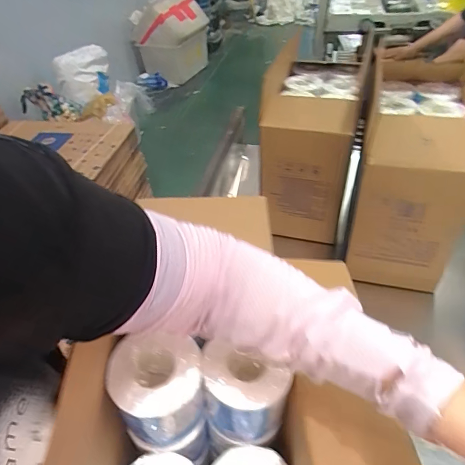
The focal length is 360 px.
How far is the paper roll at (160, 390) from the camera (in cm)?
42.5
